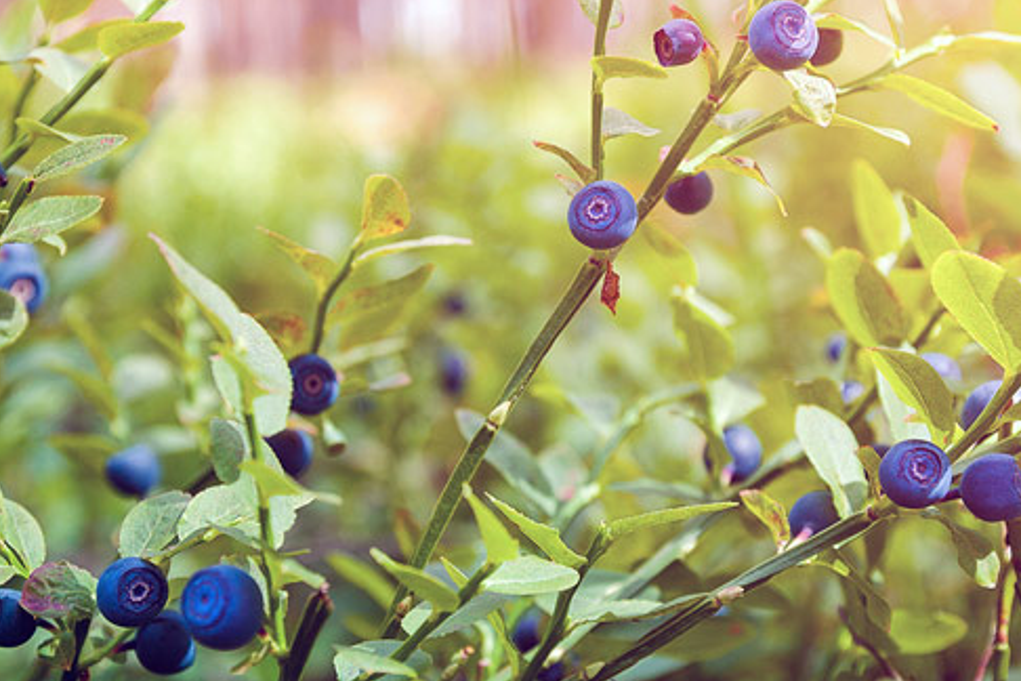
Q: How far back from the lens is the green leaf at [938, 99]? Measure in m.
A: 0.181 m.
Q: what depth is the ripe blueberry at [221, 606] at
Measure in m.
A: 0.172 m.
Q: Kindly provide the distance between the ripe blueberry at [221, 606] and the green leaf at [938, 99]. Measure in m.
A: 0.087 m.
